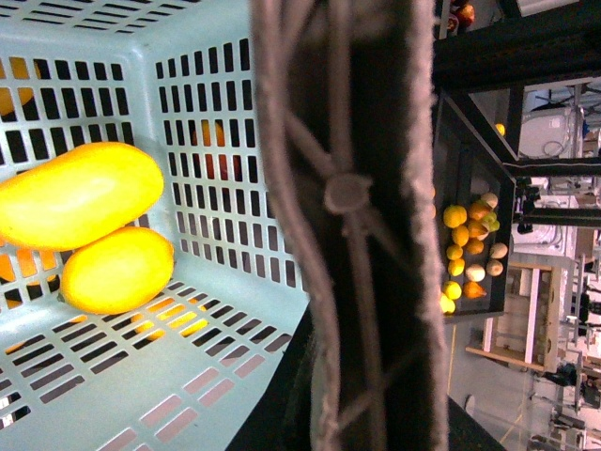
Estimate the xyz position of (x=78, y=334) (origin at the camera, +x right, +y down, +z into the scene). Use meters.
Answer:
(-0.163, 0.077, 0.274)

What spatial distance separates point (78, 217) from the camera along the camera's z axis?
0.787 ft

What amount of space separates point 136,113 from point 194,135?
52 millimetres

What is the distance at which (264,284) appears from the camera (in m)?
0.303

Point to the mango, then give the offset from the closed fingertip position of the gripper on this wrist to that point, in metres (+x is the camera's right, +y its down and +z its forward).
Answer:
(81, 195), offset (-0.149, -0.044, 0.136)

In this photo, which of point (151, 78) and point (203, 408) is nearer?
point (203, 408)

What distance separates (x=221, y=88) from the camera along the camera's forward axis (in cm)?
26.9

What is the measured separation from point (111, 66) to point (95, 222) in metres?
0.125

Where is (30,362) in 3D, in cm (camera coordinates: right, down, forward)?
(-18.1, 8.8, 24.9)

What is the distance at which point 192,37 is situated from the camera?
263 millimetres

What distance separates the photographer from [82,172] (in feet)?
0.786

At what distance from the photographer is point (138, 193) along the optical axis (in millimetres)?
265

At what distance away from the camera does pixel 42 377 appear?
239mm

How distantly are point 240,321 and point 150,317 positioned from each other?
0.236 feet

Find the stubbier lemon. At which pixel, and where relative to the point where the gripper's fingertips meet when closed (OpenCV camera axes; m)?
(117, 270), offset (-0.142, 0.007, 0.171)

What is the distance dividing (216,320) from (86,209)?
0.119 m

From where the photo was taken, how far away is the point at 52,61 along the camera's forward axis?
256mm
